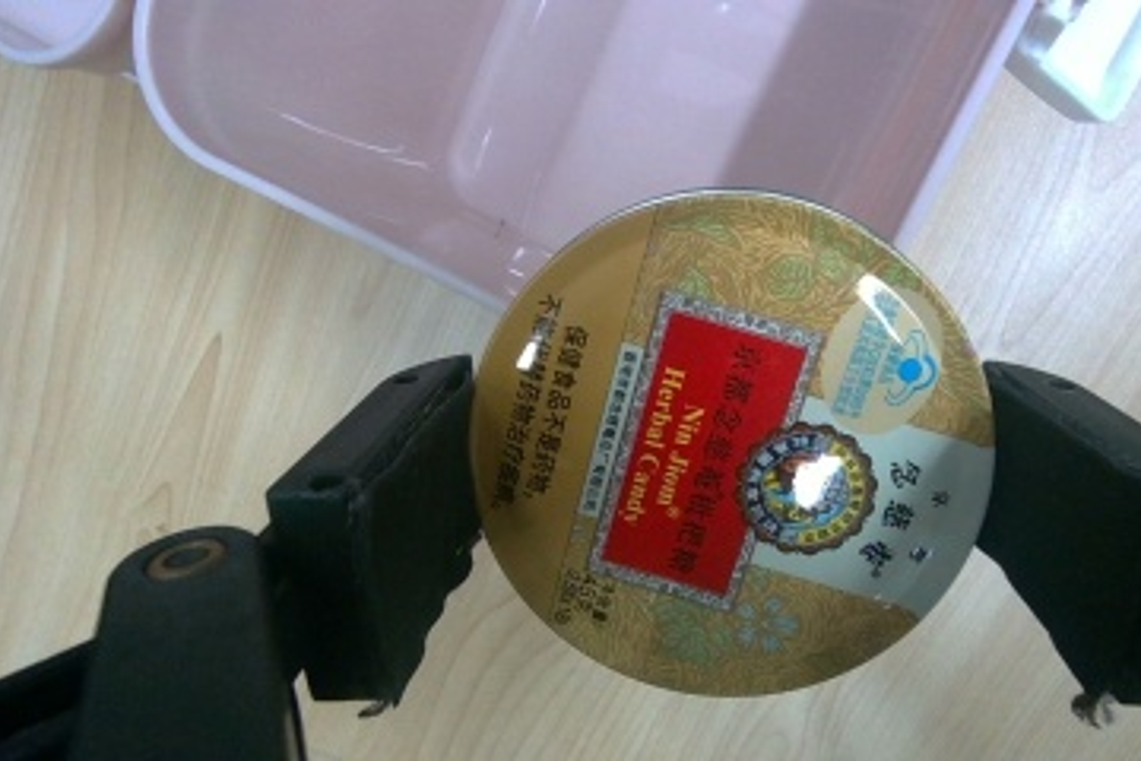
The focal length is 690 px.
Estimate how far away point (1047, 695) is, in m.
0.256
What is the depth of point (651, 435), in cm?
8.8
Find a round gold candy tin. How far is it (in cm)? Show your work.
Position in the image: (736, 435)
Opposite edges: (473, 442), (990, 442)
Apparent span = 990 - 473 = 517 px
Physical span ≈ 6.7 cm
Depth = focal length · physical span / apparent span = 690 · 6.7 / 517 = 8.9 cm
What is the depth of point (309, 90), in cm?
17.4
